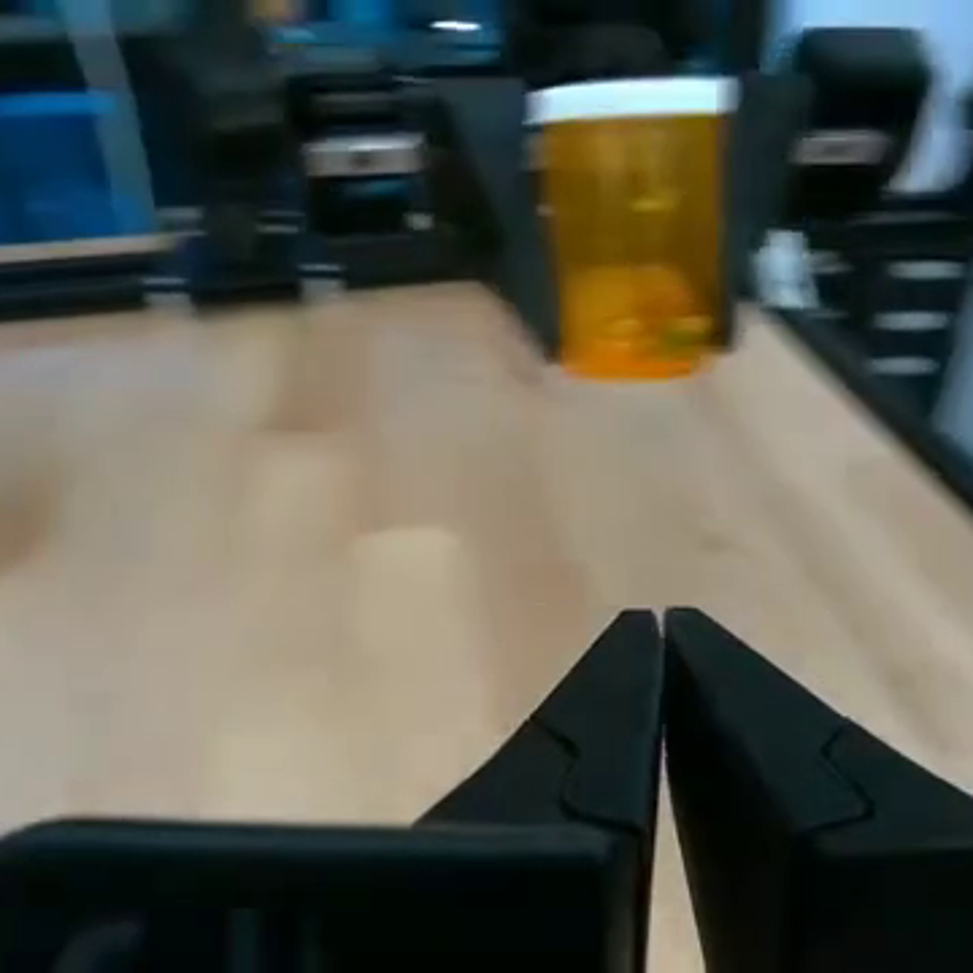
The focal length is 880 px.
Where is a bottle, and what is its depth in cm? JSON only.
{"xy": [631, 222], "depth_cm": 20.2}
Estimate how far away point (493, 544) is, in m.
0.395
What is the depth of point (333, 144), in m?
0.248
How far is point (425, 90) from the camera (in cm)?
23.2
